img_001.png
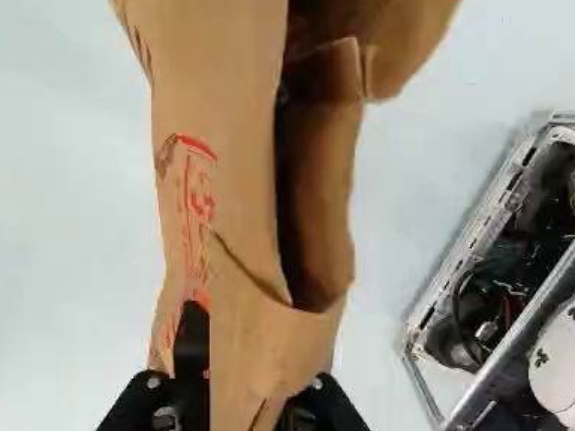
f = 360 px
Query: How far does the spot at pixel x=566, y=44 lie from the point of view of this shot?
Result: Depth: 73.8 cm.
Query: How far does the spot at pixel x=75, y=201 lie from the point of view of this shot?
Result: 80.2 cm or so.
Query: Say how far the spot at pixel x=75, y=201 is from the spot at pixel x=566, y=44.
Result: Roughly 106.3 cm.
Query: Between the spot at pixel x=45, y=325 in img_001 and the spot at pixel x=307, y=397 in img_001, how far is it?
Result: Somewhere around 105.0 cm.
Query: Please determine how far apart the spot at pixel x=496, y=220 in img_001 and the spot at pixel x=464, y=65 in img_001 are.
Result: Roughly 30.4 cm.
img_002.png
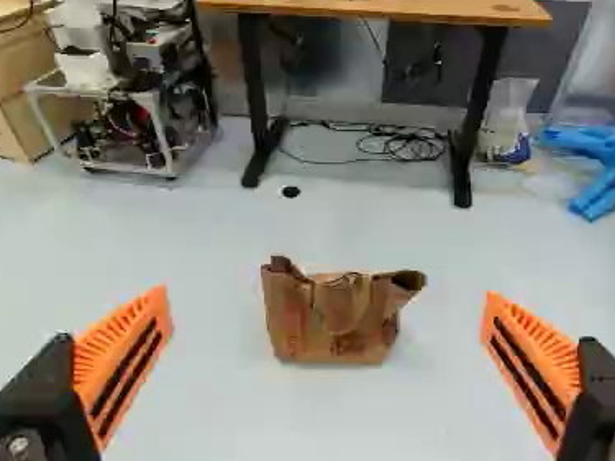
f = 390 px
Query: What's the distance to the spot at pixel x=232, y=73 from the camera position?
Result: Close to 196.6 cm.
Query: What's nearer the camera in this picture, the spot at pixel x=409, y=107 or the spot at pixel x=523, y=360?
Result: The spot at pixel x=523, y=360 sits closer.
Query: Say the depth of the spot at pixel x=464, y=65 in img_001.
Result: Looks like 74.7 cm.
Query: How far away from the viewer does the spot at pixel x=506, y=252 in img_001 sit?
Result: Around 73.2 cm.
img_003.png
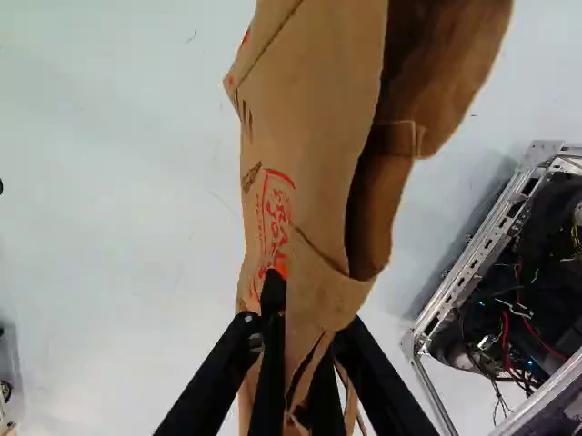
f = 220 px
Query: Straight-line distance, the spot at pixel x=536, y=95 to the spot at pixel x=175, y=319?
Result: Close to 99.9 cm.
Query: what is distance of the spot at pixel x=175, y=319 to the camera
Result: Maybe 60.5 cm.
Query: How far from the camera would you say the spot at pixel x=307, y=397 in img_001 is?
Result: Maybe 12.0 cm.
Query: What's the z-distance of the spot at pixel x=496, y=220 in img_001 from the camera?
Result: Somewhere near 73.7 cm.
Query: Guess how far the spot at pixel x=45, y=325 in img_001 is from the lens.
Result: About 88.9 cm from the camera.
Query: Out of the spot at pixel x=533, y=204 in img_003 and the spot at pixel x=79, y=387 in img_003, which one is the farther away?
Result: The more distant is the spot at pixel x=79, y=387 in img_003.
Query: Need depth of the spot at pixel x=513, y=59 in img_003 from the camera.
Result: Roughly 39.4 cm from the viewpoint.
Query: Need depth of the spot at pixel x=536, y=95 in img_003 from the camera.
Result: I'd estimate 41.5 cm.
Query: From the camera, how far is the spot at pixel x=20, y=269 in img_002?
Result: About 133.6 cm from the camera.
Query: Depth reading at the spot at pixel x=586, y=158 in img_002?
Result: Maybe 177.4 cm.
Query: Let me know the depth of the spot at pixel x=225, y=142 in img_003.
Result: It's about 45.0 cm away.
